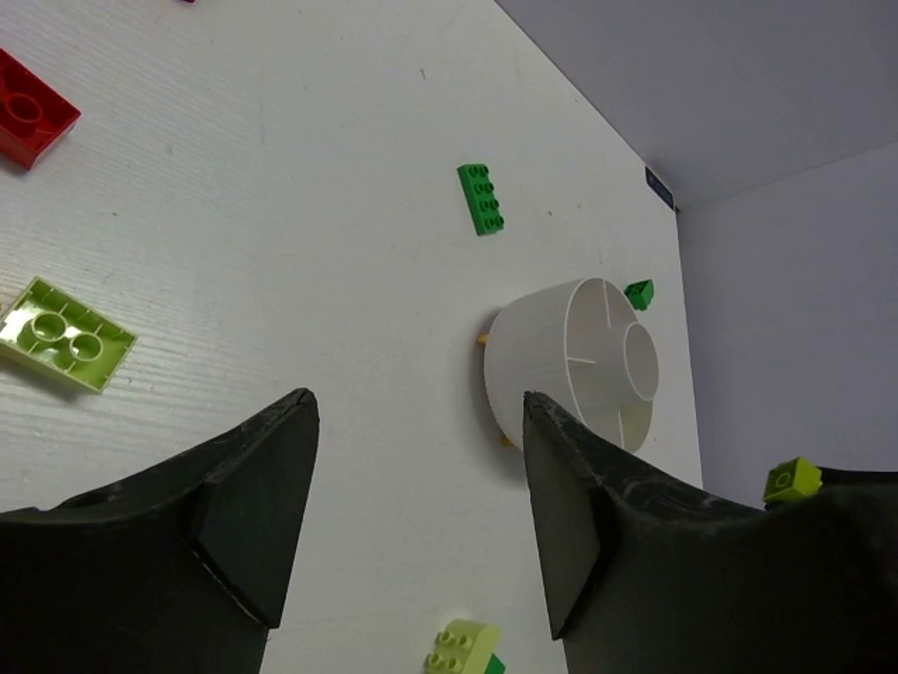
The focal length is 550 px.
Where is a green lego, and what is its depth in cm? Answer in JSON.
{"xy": [51, 333], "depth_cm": 23.7}
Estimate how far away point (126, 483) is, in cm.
8.5
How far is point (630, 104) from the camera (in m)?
0.743
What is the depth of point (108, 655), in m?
0.062
